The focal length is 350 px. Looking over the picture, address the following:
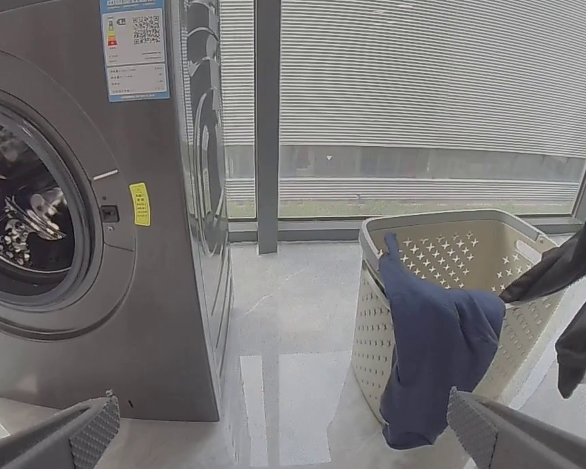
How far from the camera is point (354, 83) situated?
1.093 metres

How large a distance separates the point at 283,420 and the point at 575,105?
159.8 centimetres

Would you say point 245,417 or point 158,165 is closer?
point 158,165

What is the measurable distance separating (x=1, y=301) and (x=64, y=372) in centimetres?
17.4

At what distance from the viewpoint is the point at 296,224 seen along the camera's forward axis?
1.263 metres

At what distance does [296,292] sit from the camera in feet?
3.328

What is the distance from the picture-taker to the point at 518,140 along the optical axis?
124.8 cm

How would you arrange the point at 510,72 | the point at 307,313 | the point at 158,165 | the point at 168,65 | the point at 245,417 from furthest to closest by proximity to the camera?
the point at 510,72
the point at 307,313
the point at 245,417
the point at 158,165
the point at 168,65

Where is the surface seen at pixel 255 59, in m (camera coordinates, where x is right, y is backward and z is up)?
(-0.099, -0.882, 0.472)

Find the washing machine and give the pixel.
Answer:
[34, 166]

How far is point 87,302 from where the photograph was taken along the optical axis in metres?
0.465

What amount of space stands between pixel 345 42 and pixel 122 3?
2.962 feet

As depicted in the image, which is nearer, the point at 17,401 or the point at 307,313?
the point at 17,401

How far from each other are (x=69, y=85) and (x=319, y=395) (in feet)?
2.316

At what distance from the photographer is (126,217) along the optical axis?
1.317ft

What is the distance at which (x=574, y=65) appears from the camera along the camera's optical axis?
3.613 feet

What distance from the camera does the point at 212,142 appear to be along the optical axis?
55.4 centimetres

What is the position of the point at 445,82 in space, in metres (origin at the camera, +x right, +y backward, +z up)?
(0.535, -1.113, 0.525)
